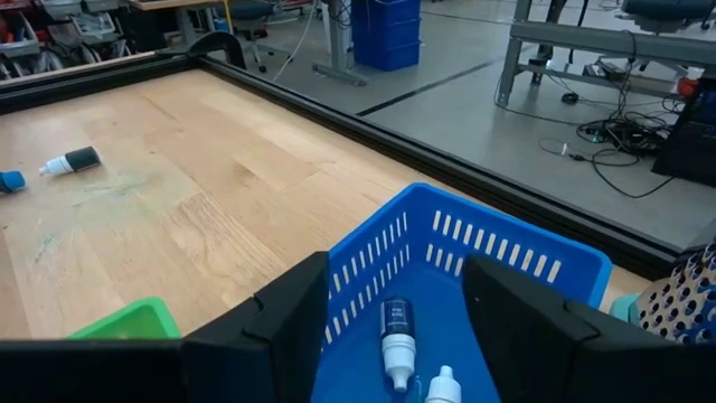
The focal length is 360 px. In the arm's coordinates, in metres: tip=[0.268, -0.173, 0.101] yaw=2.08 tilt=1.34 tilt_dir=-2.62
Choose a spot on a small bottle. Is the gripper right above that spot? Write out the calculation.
Small bottle: at (396, 309)
Spot straight below the gripper: below the image
Error right in the image ≈ 0.005 m
Error up in the image ≈ 0.051 m
Image right, in the arm's axes = (cos(yaw), sin(yaw)) = (cos(2.08), sin(2.08)) = (-0.487, 0.873)
Image up, in the arm's axes = (-sin(yaw), cos(yaw)) = (-0.873, -0.487)
Move = error right × image right + error up × image up = 0.005 × (-0.487, 0.873) + 0.051 × (-0.873, -0.487) = (-0.047, -0.020) m
New position = tip + move = (0.268, -0.173) + (-0.047, -0.020) = (0.221, -0.193) m
Distance to move = √((-0.047)² + (-0.020)²) = 0.051 m
Lined up (within 0.02 m)? 0.051 ≥ 0.02, so no
